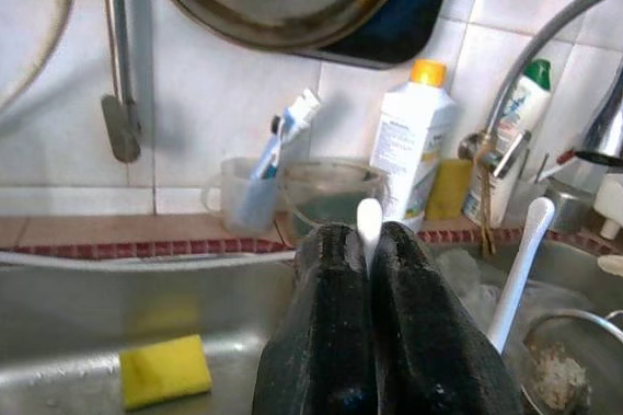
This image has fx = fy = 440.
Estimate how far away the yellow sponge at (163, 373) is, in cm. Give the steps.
Actual size ≈ 6.7 cm
Opposite edges: (156, 343), (169, 399)
Size in the image = √((169 − 156)² + (399 − 343)²) = 57 px
Distance = focal length × actual size ÷ size in the image = 440 × 6.7 ÷ 57 = 51.7 cm
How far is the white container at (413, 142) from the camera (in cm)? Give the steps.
Actual size ≈ 8.0 cm
Opposite edges: (378, 131), (439, 150)
Size in the image = √((439 − 378)² + (150 − 131)²) = 64 px
Distance = focal length × actual size ÷ size in the image = 440 × 8.0 ÷ 64 = 55.0 cm
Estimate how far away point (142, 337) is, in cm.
52.3
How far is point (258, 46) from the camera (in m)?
0.471
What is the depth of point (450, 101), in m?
0.525
